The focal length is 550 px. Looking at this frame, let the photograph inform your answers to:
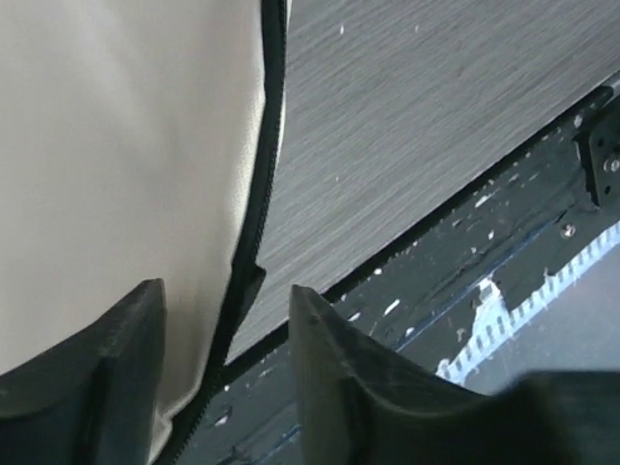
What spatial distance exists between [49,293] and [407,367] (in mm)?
199

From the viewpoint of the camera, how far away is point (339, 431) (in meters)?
0.087

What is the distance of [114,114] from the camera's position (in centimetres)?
22.0

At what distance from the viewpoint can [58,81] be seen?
7.86 inches

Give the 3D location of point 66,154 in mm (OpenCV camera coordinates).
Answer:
(-101, -32, 214)

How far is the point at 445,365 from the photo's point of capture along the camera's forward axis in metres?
0.400

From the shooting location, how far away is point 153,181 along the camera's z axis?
243mm

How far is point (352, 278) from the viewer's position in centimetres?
33.5

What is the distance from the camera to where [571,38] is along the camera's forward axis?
37.6 cm

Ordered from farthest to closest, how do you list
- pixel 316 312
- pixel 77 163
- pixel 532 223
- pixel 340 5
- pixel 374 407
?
pixel 532 223 → pixel 340 5 → pixel 77 163 → pixel 316 312 → pixel 374 407

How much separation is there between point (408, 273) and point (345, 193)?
0.254ft

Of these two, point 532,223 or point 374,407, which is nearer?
point 374,407

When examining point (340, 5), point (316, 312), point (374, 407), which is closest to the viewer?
point (374, 407)

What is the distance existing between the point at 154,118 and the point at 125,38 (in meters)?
0.036

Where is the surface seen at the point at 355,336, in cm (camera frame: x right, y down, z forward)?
(0.8, 1.9, 10.4)

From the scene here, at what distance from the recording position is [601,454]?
34 millimetres

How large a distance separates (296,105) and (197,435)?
0.189 m

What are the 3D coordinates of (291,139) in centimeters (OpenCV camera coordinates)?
(-1.1, -4.8, 28.3)

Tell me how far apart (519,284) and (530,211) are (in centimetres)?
5.4

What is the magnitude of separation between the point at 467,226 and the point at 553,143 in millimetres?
88

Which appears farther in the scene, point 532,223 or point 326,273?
point 532,223

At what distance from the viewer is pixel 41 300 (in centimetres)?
23.4

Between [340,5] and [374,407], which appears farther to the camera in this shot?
[340,5]
